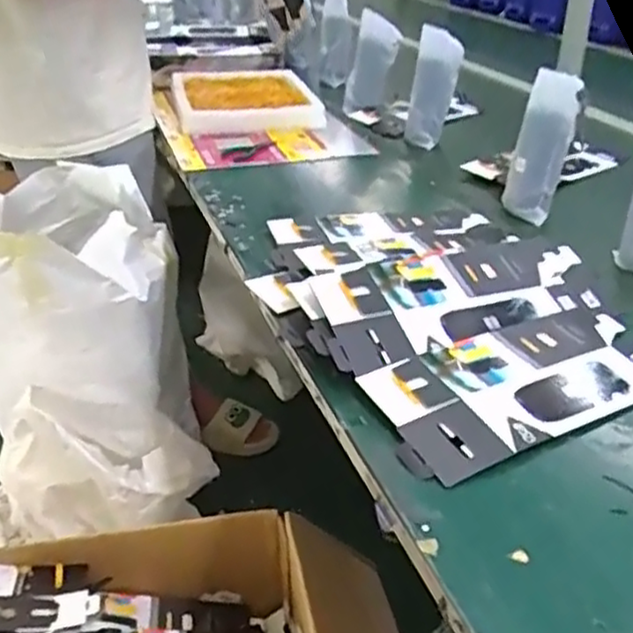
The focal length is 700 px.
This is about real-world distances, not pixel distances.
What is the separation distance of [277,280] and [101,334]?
1.590 feet

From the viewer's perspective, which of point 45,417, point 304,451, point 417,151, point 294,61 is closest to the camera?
point 45,417

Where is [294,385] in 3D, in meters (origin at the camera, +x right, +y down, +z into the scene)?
(-0.059, 0.181, 1.818)

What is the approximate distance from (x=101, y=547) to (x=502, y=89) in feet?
4.191

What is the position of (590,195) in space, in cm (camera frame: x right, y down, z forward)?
(46.0, -20.4, 117.5)

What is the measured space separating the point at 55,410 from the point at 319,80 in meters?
1.186

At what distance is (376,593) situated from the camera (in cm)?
91.5

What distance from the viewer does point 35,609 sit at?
811mm

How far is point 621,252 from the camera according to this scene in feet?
3.099

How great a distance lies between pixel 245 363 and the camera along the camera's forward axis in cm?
190.2

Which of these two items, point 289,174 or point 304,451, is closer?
point 289,174

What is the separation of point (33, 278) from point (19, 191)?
25.7 cm

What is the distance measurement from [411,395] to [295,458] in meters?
1.082

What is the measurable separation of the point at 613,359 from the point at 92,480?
815 millimetres

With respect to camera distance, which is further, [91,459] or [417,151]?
[417,151]

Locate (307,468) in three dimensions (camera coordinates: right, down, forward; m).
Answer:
(-0.022, 0.365, 1.671)

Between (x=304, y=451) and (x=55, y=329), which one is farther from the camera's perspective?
(x=304, y=451)

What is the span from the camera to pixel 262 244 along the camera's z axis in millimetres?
991

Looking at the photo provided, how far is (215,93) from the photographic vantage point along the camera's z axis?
161.9 cm

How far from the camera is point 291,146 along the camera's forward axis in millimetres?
1361

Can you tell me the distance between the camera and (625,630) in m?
0.460

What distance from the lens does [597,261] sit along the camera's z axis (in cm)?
95.7

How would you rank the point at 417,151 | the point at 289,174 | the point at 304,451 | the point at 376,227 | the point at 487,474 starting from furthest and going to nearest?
the point at 304,451 > the point at 417,151 > the point at 289,174 > the point at 376,227 > the point at 487,474
